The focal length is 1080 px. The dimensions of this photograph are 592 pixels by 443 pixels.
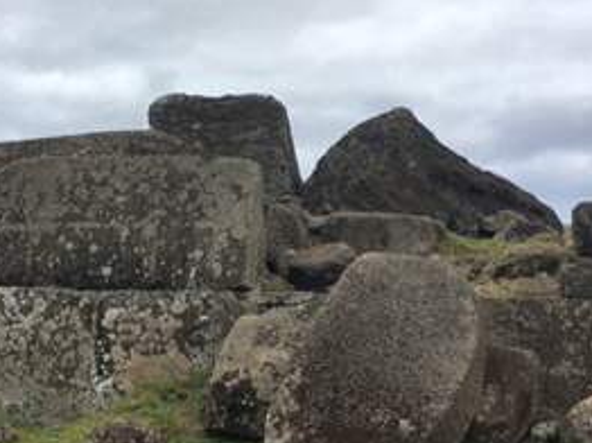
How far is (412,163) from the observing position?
47.6ft

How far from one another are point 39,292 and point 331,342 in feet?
14.1

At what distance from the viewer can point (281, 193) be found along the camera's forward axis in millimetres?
13933

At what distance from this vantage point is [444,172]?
1491 cm

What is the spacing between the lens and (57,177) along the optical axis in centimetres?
1083

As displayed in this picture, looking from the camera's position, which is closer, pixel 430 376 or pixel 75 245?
pixel 430 376

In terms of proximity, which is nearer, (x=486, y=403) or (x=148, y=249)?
(x=486, y=403)

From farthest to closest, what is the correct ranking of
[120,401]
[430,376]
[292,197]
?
[292,197] > [120,401] > [430,376]

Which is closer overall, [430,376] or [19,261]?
[430,376]

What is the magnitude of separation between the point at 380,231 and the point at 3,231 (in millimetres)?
4072

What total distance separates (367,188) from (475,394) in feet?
23.5

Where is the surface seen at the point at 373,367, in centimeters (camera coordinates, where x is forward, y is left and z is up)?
(706, -50, -95)

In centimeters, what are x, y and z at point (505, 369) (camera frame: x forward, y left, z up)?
(771, -146, -104)

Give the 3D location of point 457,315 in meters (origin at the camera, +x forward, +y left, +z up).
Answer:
(7.35, -1.07, -0.63)

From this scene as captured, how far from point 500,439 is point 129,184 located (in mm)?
4679

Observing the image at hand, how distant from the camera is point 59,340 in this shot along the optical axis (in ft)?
34.0

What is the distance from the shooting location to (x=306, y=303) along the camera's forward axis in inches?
381

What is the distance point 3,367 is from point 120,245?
1709mm

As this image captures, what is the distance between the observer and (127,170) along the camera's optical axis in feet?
34.9

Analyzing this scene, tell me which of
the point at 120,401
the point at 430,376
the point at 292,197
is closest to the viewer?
the point at 430,376

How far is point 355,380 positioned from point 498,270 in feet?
12.7

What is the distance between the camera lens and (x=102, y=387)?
1009 centimetres

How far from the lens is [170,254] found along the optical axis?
10348 mm
